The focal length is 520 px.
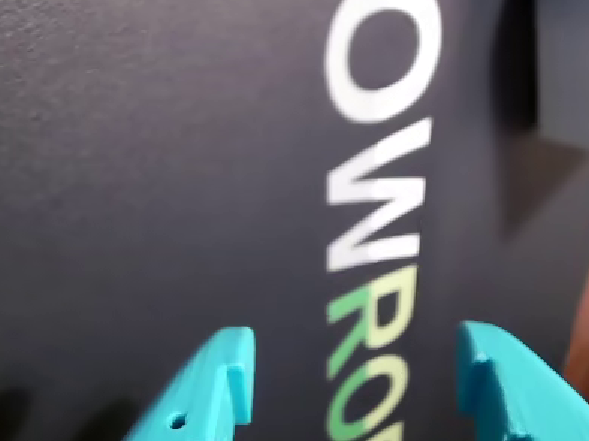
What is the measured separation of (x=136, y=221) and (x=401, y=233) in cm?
11.5

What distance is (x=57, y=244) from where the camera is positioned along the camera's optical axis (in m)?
0.12

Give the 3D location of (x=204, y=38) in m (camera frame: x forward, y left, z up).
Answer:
(0.127, 0.022, 0.045)

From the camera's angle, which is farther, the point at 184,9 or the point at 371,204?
the point at 371,204

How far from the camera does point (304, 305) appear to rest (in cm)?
18.7

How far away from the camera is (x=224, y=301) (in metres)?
0.16

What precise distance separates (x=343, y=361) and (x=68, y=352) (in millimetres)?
117

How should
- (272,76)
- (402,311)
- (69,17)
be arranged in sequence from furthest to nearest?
(402,311) > (272,76) > (69,17)

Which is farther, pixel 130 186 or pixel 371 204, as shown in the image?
pixel 371 204

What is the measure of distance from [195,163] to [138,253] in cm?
2.9

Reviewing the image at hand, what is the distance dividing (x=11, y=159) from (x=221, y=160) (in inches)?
2.16

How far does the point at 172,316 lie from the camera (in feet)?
0.49

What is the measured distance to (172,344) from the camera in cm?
15.3

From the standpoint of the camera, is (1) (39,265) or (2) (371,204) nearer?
(1) (39,265)

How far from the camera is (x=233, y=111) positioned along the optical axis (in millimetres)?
140

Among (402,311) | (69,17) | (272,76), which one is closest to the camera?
(69,17)

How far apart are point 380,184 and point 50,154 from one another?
117mm

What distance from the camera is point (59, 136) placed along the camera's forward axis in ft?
0.37

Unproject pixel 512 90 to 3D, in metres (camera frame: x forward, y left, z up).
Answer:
(0.226, -0.089, 0.053)

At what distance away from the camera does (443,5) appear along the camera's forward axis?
7.11 inches

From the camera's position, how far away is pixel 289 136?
0.511 ft

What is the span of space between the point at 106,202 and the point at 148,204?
0.01 meters

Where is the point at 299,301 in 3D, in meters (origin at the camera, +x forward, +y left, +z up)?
(0.184, -0.002, -0.029)
